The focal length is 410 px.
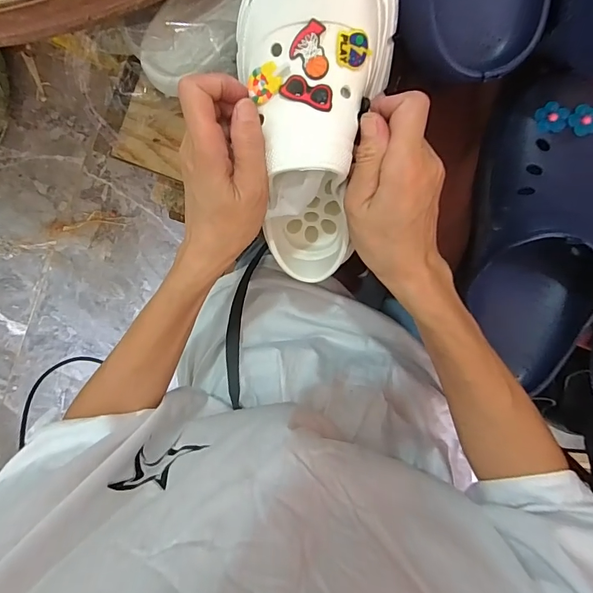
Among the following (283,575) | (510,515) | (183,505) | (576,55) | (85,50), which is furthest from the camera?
(85,50)

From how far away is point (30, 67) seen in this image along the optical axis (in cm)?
103.1

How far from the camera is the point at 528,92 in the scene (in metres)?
0.347

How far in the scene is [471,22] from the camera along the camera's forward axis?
275mm

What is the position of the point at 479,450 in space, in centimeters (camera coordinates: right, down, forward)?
(13.7, 11.4, 34.4)

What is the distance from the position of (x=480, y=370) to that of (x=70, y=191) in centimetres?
116.4

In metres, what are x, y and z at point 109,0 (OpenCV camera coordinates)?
(-0.155, -0.245, 0.301)

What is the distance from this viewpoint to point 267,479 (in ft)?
0.889

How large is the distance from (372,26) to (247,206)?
13.5 cm

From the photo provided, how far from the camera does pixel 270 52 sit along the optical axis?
0.240m

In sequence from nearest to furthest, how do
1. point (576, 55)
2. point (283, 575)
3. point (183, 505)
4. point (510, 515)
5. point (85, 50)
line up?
point (283, 575) < point (183, 505) < point (576, 55) < point (510, 515) < point (85, 50)

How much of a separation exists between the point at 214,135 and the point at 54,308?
1117 millimetres

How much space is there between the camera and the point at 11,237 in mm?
1121

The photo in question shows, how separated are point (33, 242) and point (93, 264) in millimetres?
200

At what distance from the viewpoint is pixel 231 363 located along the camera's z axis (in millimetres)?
446

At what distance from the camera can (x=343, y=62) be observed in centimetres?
23.6

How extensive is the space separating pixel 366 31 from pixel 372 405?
0.337m

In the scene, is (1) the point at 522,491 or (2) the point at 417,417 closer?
(1) the point at 522,491

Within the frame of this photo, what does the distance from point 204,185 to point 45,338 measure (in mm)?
1139

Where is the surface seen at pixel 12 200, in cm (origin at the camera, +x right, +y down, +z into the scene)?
(-81.6, -27.6, 108.9)

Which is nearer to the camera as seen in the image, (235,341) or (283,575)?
(283,575)

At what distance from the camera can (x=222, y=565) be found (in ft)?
0.712

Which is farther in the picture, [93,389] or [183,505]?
[93,389]
